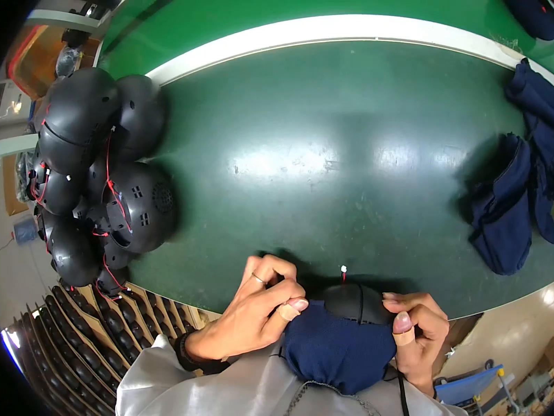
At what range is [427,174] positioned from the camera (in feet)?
0.628

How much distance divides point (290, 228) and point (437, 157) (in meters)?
0.194

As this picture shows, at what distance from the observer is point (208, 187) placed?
0.276 m

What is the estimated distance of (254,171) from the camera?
0.251 meters

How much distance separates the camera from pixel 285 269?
0.242 meters

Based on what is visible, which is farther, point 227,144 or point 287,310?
point 227,144

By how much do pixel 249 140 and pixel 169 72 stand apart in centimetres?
18.2

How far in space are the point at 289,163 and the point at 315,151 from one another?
0.106 ft

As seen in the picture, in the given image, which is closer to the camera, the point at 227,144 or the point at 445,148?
the point at 445,148

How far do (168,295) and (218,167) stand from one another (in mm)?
304

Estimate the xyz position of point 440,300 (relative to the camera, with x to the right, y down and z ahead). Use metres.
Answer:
(0.230, 0.137, 0.217)

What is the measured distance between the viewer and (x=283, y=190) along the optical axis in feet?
0.808

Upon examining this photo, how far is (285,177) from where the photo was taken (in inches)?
9.56

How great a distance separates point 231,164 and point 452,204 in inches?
10.89

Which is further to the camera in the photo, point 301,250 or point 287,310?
point 301,250

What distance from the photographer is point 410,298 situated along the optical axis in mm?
183

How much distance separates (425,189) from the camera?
0.196 m

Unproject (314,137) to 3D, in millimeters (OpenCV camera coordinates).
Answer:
(41, -77, 222)

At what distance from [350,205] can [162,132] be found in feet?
0.916

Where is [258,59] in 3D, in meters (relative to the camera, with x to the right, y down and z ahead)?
(-0.027, -0.179, 0.212)

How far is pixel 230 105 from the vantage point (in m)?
0.236
